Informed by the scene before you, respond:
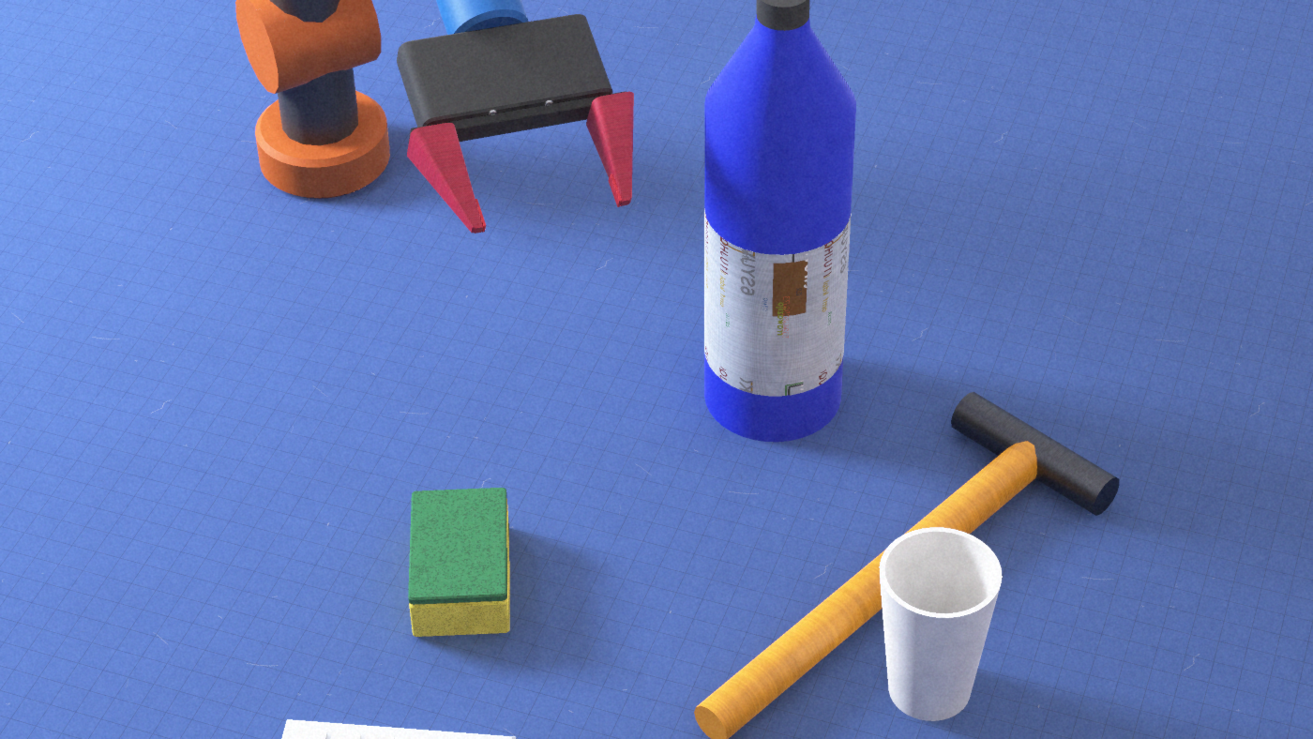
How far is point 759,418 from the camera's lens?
160.0 centimetres

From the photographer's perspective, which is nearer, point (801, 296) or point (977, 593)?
point (977, 593)

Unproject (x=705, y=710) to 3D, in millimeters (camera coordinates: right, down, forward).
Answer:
(27, 190, 1426)

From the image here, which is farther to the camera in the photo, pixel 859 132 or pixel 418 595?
pixel 859 132

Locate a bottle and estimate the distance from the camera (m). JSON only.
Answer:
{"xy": [777, 230], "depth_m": 1.494}

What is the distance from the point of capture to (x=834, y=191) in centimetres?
149.0

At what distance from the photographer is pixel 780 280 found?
1.520m

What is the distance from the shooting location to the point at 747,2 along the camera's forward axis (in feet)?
6.437

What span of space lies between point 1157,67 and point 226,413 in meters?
0.739

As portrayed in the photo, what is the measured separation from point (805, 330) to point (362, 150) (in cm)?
39.5

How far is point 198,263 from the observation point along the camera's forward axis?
1.745 meters

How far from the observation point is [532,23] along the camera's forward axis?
1497 millimetres

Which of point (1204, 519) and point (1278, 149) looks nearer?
point (1204, 519)

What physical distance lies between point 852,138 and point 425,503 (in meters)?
0.333

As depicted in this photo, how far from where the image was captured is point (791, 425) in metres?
1.604

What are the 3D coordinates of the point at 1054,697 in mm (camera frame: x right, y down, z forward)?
(227, 187, 1459)

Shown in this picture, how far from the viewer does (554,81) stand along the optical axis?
1.481m

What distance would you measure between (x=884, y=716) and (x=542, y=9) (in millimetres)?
726

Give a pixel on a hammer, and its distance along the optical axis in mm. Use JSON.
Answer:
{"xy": [862, 591], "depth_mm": 1486}
